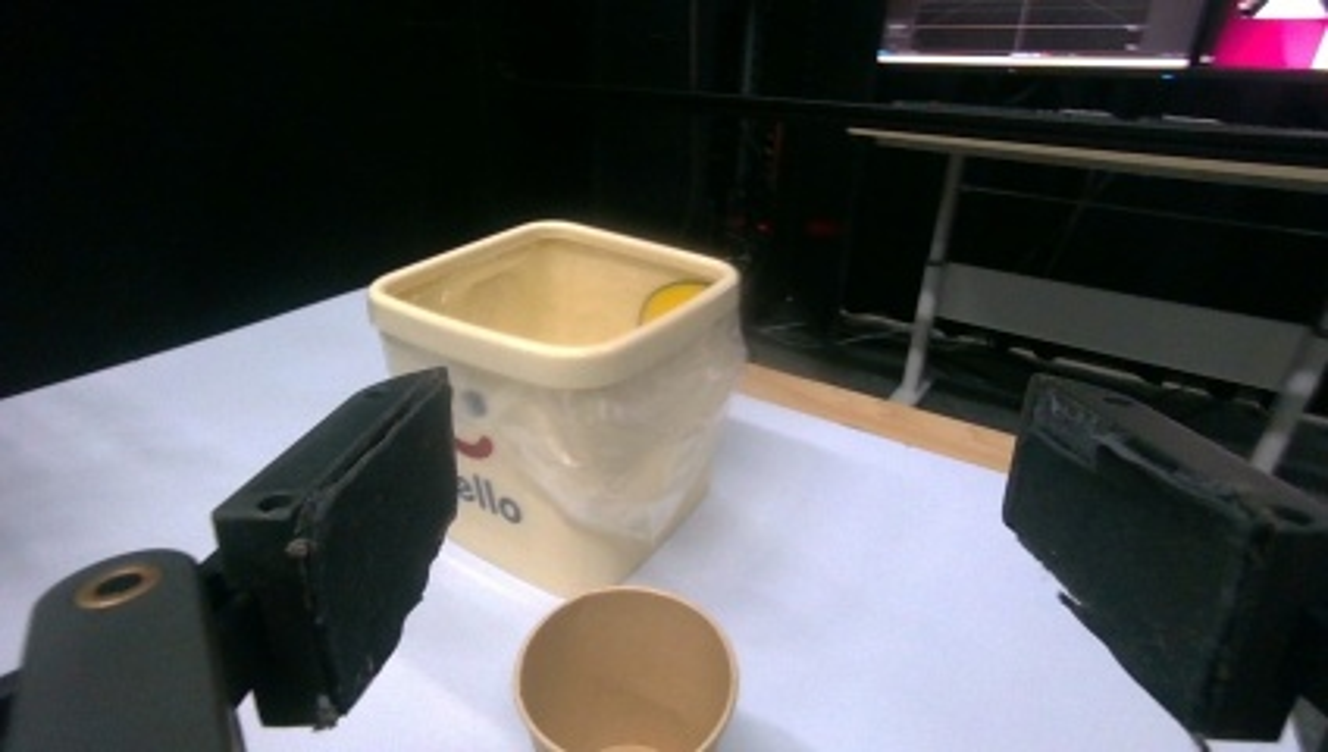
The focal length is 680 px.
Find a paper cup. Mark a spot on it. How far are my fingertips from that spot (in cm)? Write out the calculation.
Where the fingertips would meet: pixel (716, 415), depth ≈ 11.2 cm
Paper cup: pixel (627, 672), depth ≈ 26.7 cm
Ahead = object depth − fingertip depth = 26.7 − 11.2 = 15.5 cm
Right of the fingertips ≈ -2.3 cm
Down from the fingertips ≈ 11.0 cm
Straight-line distance = √(ahead² + right² + down²) = √(15.5² + (-2.3)² + 11.0²) = 19.1 cm
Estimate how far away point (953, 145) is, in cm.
116.2
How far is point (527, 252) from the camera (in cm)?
44.3
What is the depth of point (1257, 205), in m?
1.399
